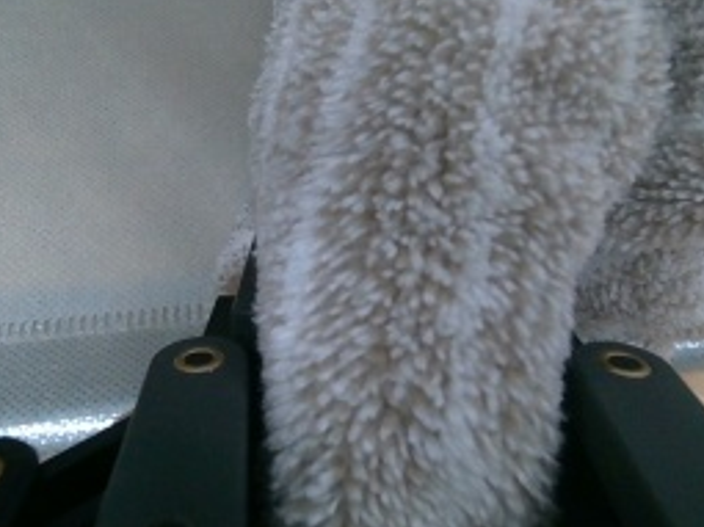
Q: What's the camera depth reading for the beige towel at [462, 194] in meters?
A: 0.067
Q: Estimate depth: the point at [583, 401]. I need it in meters.
A: 0.070
Q: Measure the straight-line distance from the point at [329, 310] to the beige towel at [462, 194]. I need it in meters.
A: 0.020
Q: Tell me which of the point at [81, 307] and the point at [329, 310] is more distant from the lens.
A: point at [81, 307]
Q: I wonder if the point at [614, 59] is further away from the camera than the point at [100, 365].
A: no
Q: Give the depth of the point at [111, 42] relative to the camera. I need it in meters.
A: 0.147
Q: What depth would a depth sensor at the camera report for the point at [299, 67] in meters?
A: 0.077
